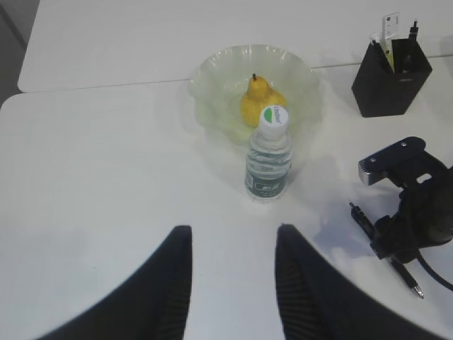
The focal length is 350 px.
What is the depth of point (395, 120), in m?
0.593
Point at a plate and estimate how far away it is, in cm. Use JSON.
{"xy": [213, 78], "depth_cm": 60.9}
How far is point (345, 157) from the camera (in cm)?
55.6
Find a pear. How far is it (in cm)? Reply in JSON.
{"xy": [258, 99], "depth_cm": 53.7}
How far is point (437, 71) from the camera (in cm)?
65.3
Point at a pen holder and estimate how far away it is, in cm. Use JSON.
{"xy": [389, 93], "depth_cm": 54.5}
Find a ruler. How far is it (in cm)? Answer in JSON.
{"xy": [388, 32], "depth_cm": 54.5}
